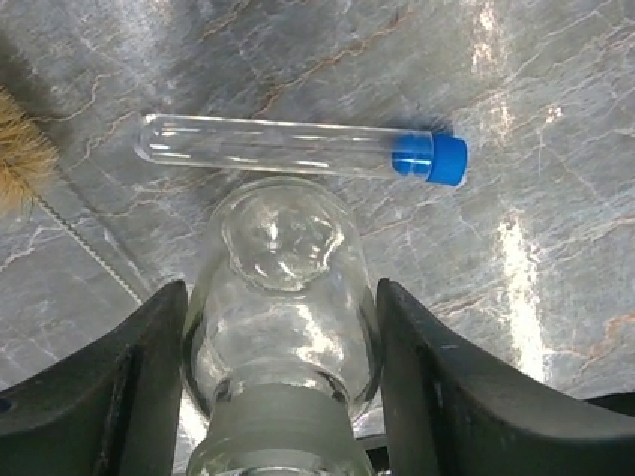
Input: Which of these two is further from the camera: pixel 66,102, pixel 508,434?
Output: Pixel 66,102 is farther.
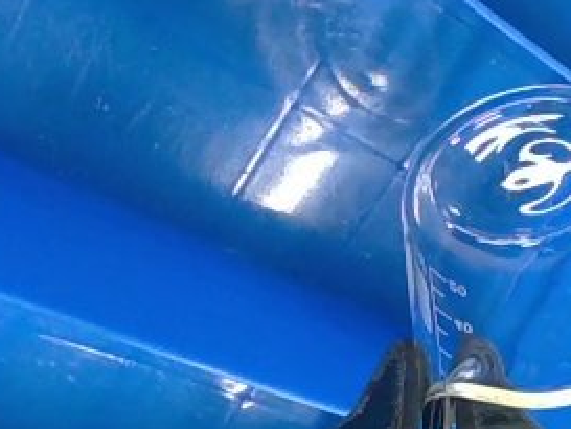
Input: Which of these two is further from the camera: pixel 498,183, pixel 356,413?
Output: Pixel 498,183 is farther.
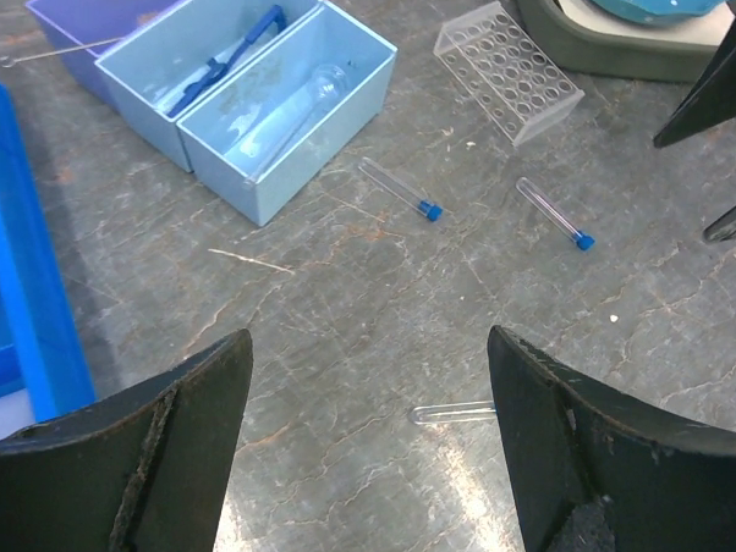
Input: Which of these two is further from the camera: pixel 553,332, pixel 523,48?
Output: Pixel 523,48 is farther.
